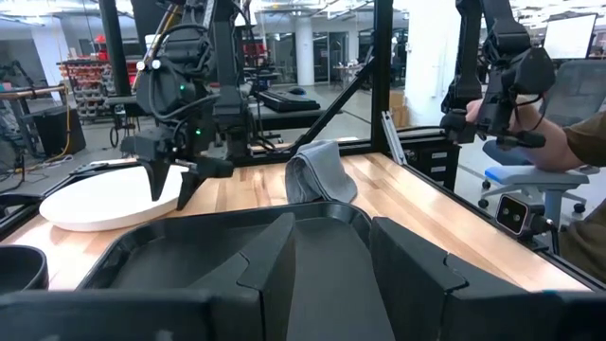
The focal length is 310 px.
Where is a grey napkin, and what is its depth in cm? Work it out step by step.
Pixel: (318, 179)
Edges: (286, 172), (343, 171)
Span in the image = √((343 − 286)² + (172 − 171)²) = 57 px
Physical span ≈ 10.7 cm
Distance = focal length × physical span ÷ span in the image = 310 × 10.7 ÷ 57 = 58.2 cm
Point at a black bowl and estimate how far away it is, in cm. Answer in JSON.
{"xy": [24, 268], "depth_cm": 30.5}
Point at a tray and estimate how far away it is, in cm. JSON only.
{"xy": [158, 259], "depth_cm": 40.2}
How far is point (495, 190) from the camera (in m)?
2.50
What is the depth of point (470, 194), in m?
2.52
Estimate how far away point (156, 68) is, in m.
0.42
